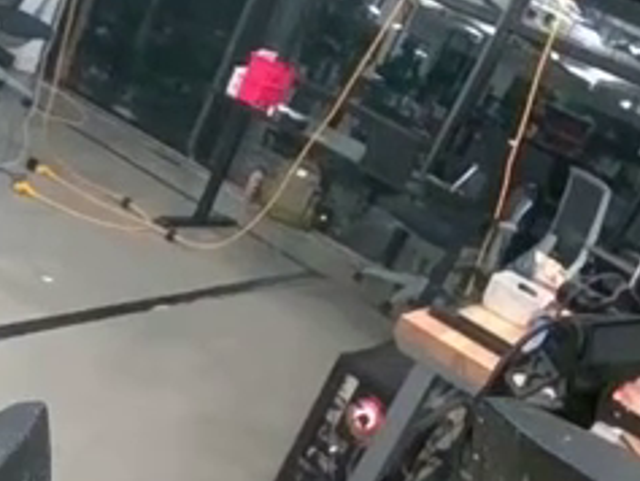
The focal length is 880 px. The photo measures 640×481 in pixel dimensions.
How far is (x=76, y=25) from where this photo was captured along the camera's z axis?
17.114 feet

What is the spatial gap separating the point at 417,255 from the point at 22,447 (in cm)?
467.4

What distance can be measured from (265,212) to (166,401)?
209.4 cm

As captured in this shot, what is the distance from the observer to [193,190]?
16.258ft

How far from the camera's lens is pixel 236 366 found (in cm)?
329.0

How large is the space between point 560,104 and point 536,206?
23.76 inches

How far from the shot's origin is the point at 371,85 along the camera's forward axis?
4649 millimetres

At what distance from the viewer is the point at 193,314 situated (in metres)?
3.584

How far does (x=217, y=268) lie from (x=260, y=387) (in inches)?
43.09

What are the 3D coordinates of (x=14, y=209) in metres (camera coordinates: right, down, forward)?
(-1.372, -0.142, 3.798)

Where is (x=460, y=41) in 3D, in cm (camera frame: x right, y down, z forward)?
(67.2, -97.5, 451.3)

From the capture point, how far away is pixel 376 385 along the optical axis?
238.9cm

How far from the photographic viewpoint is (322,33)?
15.517 feet

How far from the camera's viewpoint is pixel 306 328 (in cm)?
397.1

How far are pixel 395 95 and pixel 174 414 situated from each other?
238.7 cm

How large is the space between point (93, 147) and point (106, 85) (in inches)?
15.47

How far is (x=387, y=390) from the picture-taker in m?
2.377

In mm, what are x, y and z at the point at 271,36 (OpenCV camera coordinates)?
(-279, -1101, 4816)
